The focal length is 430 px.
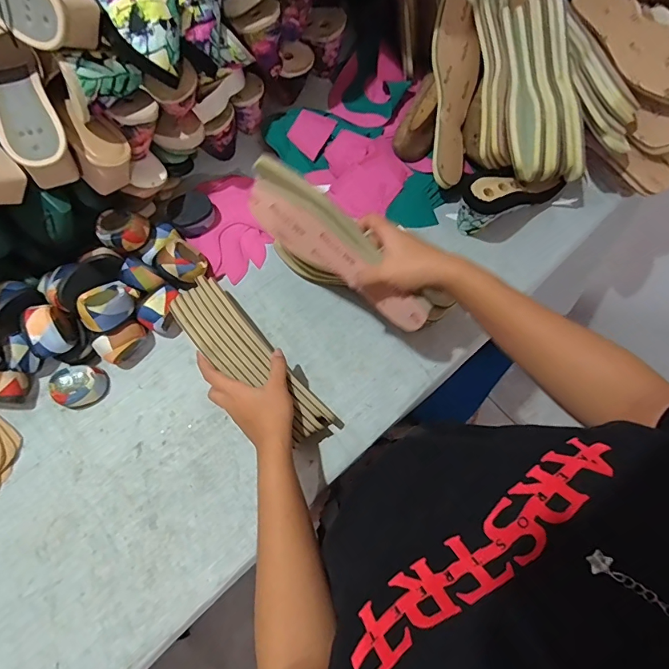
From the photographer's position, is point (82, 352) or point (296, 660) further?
point (82, 352)

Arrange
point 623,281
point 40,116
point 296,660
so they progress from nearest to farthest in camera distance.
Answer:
point 296,660, point 40,116, point 623,281

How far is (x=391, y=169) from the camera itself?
2.099ft

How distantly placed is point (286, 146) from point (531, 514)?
0.578m

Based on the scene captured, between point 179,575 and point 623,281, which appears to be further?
point 623,281

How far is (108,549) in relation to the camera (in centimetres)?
51.7

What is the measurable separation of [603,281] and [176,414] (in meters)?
1.030

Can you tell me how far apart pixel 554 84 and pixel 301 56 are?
34.5 cm

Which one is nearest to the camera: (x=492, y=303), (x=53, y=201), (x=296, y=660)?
(x=296, y=660)

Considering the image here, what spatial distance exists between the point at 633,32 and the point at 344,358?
1.869 ft

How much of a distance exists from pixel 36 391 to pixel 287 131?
50.0 centimetres

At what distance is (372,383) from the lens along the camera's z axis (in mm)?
572

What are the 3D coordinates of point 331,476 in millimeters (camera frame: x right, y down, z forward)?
(-3, 177, 536)

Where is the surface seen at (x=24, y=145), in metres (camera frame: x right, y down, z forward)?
(-0.305, -0.186, 0.422)

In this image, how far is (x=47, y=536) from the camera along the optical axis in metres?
0.523

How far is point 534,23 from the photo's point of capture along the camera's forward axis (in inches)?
22.32

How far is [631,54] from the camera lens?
551 millimetres

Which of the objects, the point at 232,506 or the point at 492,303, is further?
the point at 232,506

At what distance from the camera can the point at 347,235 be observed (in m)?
0.428

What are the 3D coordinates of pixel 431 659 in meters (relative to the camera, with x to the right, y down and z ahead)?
(0.039, 0.132, 0.174)

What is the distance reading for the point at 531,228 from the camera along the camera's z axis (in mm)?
647

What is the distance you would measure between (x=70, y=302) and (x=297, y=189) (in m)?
0.321

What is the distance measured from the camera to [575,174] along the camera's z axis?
56.5 cm
